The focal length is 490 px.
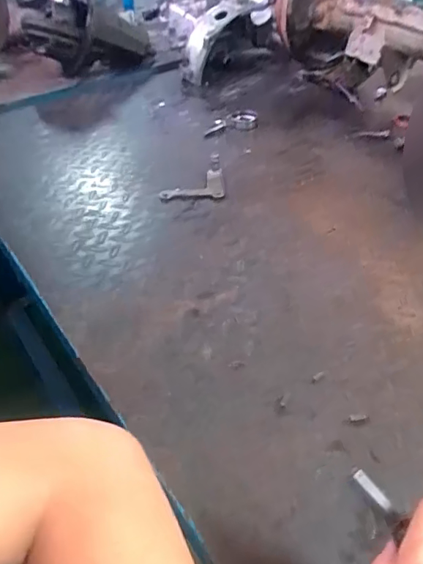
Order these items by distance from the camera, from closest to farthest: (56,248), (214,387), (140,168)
1. (214,387)
2. (56,248)
3. (140,168)

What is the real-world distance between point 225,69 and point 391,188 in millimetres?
612

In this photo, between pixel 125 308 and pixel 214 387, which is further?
pixel 125 308

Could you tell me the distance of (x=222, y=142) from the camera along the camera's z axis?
3.114 feet

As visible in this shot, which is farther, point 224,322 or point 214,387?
point 224,322

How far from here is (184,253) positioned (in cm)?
65.9

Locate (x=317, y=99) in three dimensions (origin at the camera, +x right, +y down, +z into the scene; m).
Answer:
(0.228, -0.390, 1.098)

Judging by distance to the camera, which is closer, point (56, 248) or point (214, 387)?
point (214, 387)

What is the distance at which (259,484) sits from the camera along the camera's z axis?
393 mm

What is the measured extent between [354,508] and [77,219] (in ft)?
1.804

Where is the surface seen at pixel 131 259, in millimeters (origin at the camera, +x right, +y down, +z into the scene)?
(-106, -29, 653)

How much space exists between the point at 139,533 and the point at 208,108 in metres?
1.035

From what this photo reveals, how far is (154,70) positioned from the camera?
138.9cm

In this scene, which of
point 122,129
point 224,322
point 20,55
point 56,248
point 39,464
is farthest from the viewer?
point 20,55

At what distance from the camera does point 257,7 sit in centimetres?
121.8

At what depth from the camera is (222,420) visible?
0.442 meters

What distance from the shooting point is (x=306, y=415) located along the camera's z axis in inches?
17.46

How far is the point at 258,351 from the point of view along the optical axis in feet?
1.683

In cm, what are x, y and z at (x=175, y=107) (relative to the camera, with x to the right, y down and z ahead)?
(-8.2, -39.0, 114.0)

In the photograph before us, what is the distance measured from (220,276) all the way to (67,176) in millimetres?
381

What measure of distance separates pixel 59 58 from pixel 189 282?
0.983 m

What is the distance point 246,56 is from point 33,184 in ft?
2.375

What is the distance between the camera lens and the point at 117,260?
0.652m
